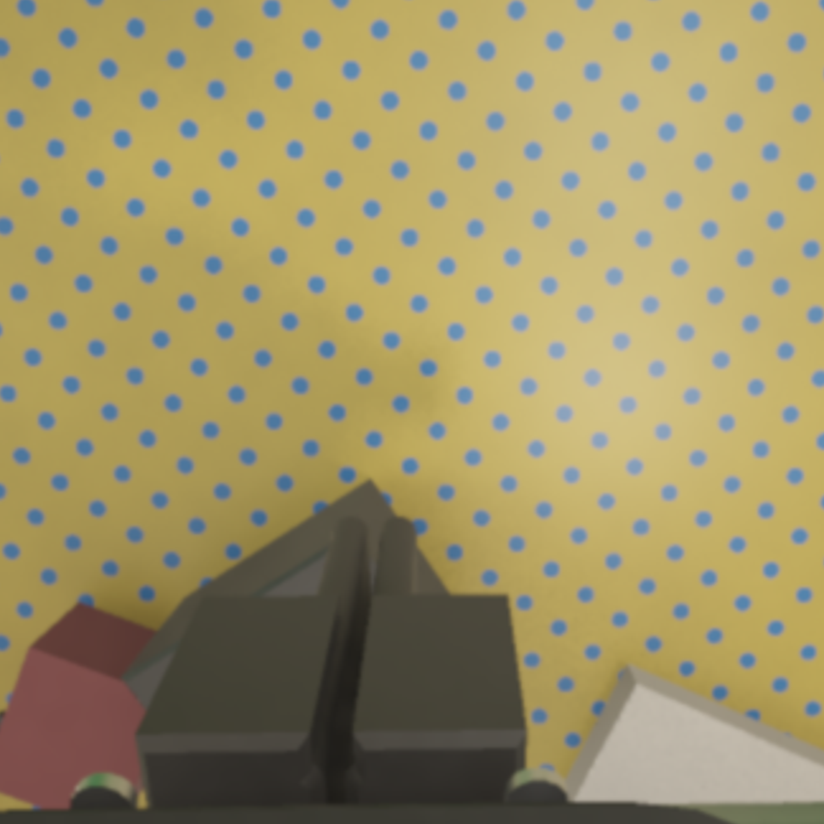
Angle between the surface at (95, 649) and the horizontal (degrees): 90
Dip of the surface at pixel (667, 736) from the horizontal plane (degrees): 0
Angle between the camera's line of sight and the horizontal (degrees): 79
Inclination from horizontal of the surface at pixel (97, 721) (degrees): 0
